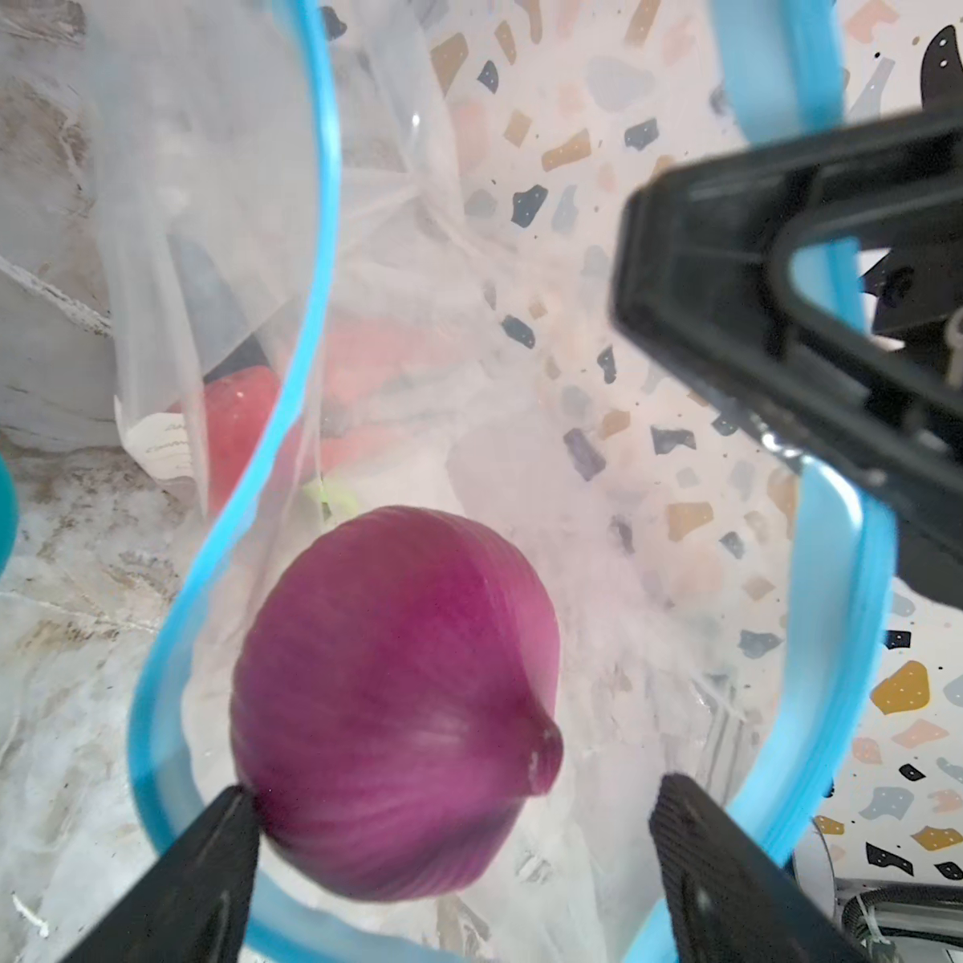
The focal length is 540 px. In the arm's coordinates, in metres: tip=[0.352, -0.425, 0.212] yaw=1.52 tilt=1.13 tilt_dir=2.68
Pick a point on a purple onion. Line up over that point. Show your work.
Purple onion: at (392, 727)
Spot straight below the gripper: (450, 820)
Gap right in the picture ≈ -0.018 m
Gap up in the picture ≈ 0.012 m
Picture right, in the arm's axes = (cos(yaw), sin(yaw)) = (cos(1.52), sin(1.52)) = (0.051, 0.999)
Picture up, in the arm's axes = (-sin(yaw), cos(yaw)) = (-0.999, 0.051)
Move = gap right × picture right + gap up × picture up = -0.018 × (0.051, 0.999) + 0.012 × (-0.999, 0.051) = (-0.013, -0.017) m
Target = tip + move = (0.352, -0.425) + (-0.013, -0.017) = (0.339, -0.442) m
Distance to move = √((-0.013)² + (-0.017)²) = 0.021 m
Lined up to begin with (within 0.02 m)? 0.021 ≥ 0.02, so no
